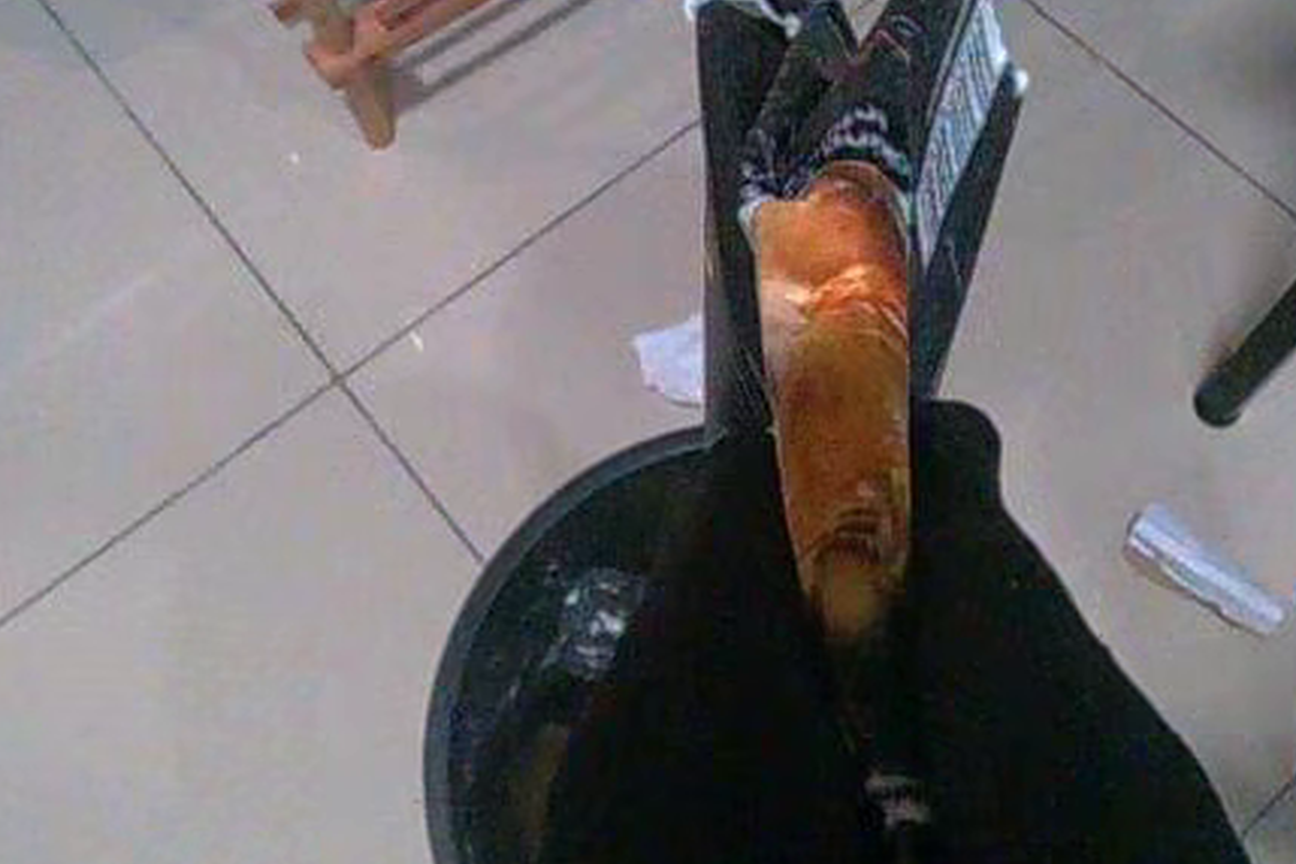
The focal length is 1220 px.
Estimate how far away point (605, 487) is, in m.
0.494
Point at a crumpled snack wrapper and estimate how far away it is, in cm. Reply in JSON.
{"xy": [838, 321], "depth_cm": 8.0}
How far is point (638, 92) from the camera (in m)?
0.854
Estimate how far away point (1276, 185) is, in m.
0.811
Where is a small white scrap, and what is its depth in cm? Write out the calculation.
Pixel: (1209, 569)
Endpoints: (1130, 520), (1280, 627)
Apparent span = sqrt((1280 - 1130)^2 + (627 - 520)^2) = 184 px
Actual span: about 10.0 cm
Depth = focal length * actual span / apparent span = 1220 * 10.0 / 184 = 66.3 cm
